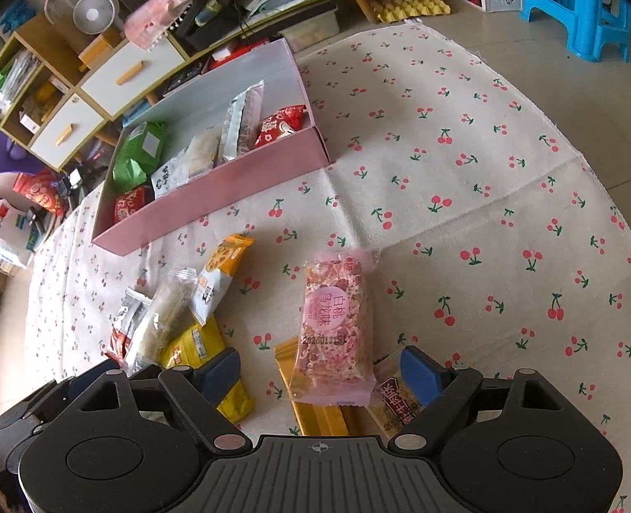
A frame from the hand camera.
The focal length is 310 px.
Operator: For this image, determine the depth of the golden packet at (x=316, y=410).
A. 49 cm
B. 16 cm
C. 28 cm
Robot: B
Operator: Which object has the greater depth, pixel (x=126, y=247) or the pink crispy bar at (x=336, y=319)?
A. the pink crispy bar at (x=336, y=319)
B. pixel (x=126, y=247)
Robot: B
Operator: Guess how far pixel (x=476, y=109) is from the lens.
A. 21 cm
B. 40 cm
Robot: A
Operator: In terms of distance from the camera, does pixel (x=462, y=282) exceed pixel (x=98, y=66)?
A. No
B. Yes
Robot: A
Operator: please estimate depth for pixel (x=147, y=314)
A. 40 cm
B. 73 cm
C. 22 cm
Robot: C
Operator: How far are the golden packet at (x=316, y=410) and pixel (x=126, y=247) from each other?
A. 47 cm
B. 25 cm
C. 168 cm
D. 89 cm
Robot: B
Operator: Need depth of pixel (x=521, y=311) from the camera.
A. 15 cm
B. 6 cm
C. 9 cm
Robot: A
